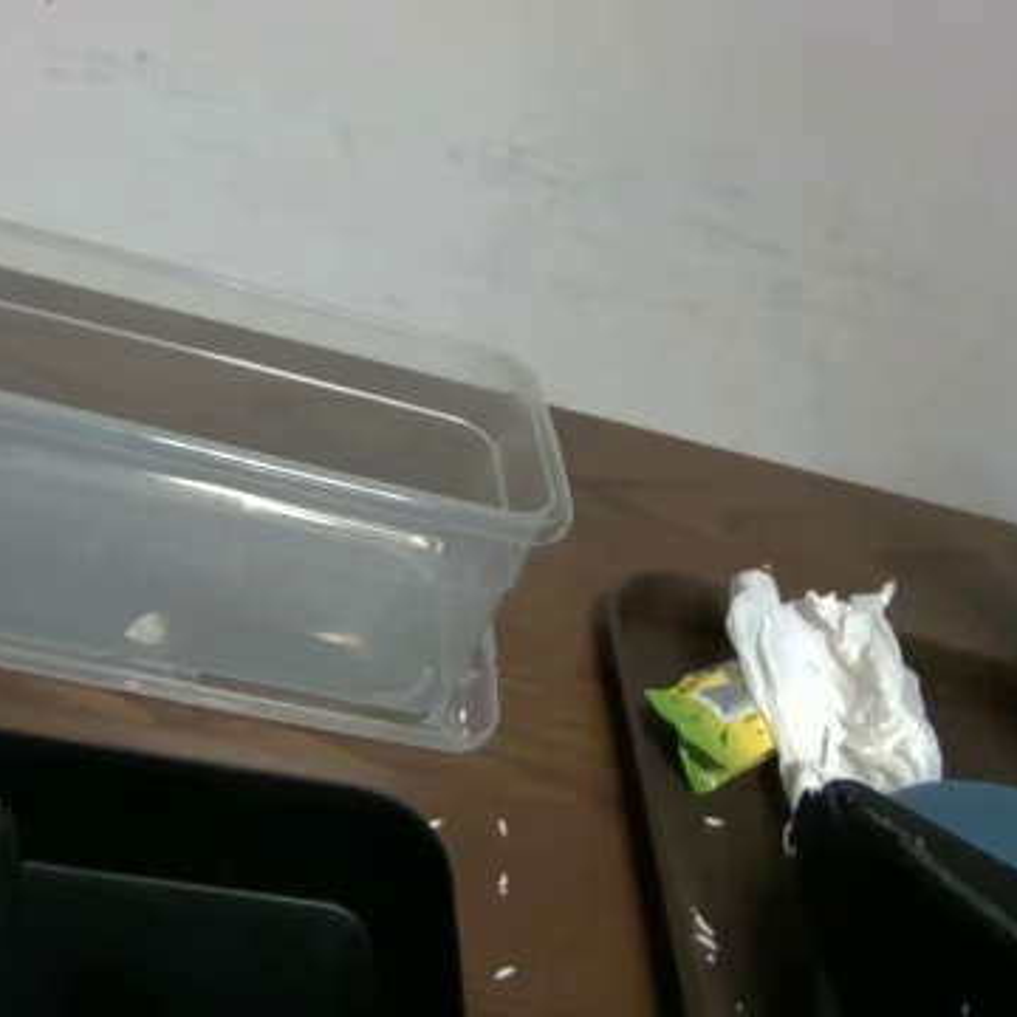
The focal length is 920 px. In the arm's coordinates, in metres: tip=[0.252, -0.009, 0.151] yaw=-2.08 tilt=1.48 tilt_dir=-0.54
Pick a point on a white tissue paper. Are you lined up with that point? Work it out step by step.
White tissue paper: pixel (831, 682)
Spot straight below the gripper: below the image
Offset right in the image ≈ 0.211 m
Offset up in the image ≈ 0.207 m
Image right, in the arm's axes = (cos(yaw), sin(yaw)) = (cos(-2.08), sin(-2.08)) = (-0.487, -0.873)
Image up, in the arm's axes = (-sin(yaw), cos(yaw)) = (0.873, -0.487)
Move = offset right × image right + offset up × image up = 0.211 × (-0.487, -0.873) + 0.207 × (0.873, -0.487) = (0.078, -0.285) m
Goal = tip + move = (0.252, -0.009) + (0.078, -0.285) = (0.330, -0.294) m
Distance to move = √(0.078² + (-0.285)²) = 0.295 m
Lined up (within 0.02 m)? 0.295 ≥ 0.02, so no
